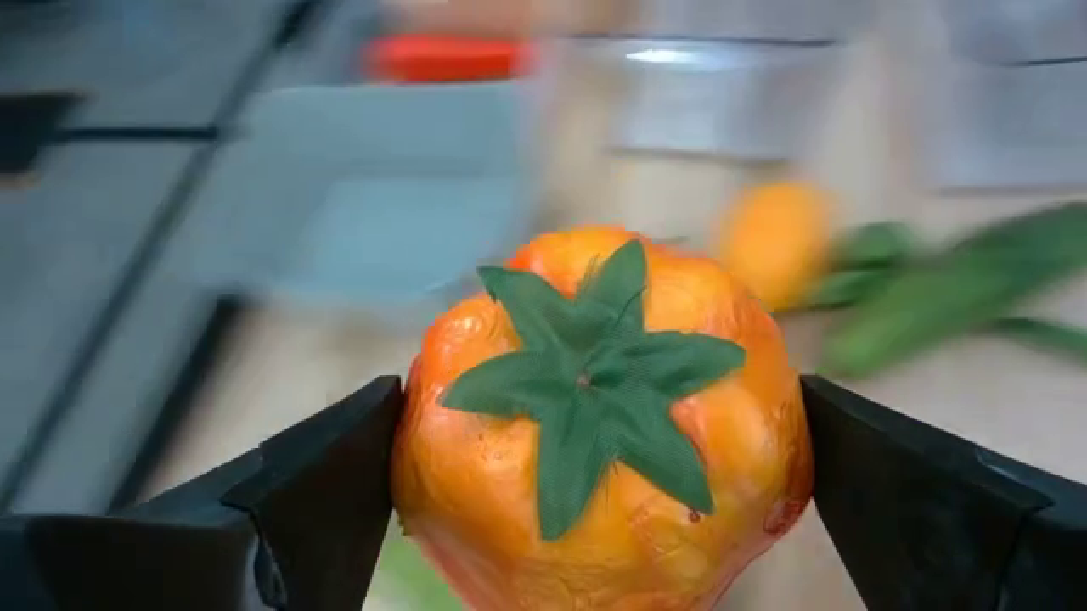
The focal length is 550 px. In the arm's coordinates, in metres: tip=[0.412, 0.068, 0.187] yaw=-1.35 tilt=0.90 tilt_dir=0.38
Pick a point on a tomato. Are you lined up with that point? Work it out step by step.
Tomato: pixel (598, 408)
Spot straight below the gripper: (599, 407)
Error right in the picture ≈ 0.003 m
Error up in the picture ≈ -0.010 m
Picture right, in the arm's axes = (cos(yaw), sin(yaw)) = (cos(-1.35), sin(-1.35)) = (0.219, -0.976)
Picture up, in the arm's axes = (-sin(yaw), cos(yaw)) = (0.976, 0.219)
Move = error right · picture right + error up · picture up = 0.003 · (0.219, -0.976) + (-0.010) · (0.976, 0.219) = (-0.009, -0.005) m
Target = tip + move = (0.412, 0.068) + (-0.009, -0.005) = (0.403, 0.063) m
Distance to move = √((-0.009)² + (-0.005)²) = 0.010 m
Lined up (within 0.02 m)? 0.010 < 0.02, so yes
